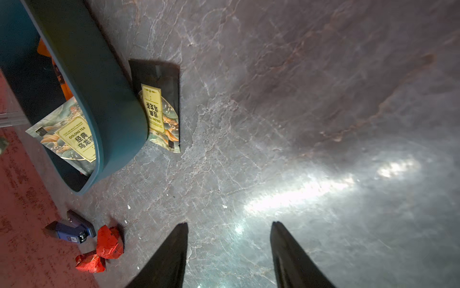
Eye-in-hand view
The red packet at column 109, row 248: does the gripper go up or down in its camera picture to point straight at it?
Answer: Down.
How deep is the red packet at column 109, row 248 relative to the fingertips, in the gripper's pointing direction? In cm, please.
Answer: Approximately 12.8 centimeters.
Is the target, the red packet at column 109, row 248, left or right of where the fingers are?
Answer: Left.
